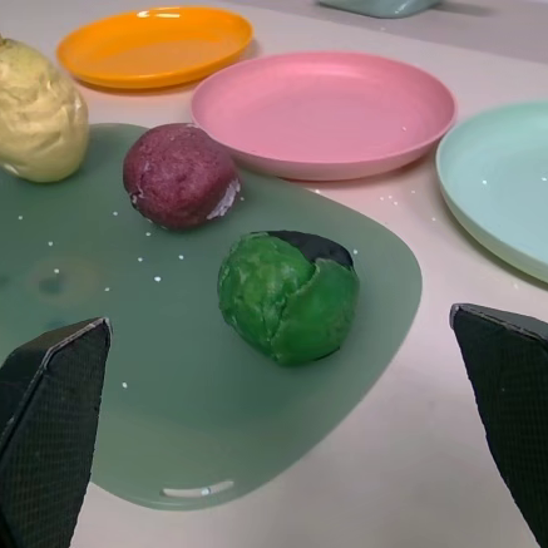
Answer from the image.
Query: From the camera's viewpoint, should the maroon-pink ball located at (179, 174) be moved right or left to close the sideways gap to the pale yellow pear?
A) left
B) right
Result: A
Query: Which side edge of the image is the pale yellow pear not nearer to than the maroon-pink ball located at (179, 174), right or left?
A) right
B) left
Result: A
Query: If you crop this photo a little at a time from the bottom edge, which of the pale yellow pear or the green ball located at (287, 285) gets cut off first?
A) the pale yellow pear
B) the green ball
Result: B
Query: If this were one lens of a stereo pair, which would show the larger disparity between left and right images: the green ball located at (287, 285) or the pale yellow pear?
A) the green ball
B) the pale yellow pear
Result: A
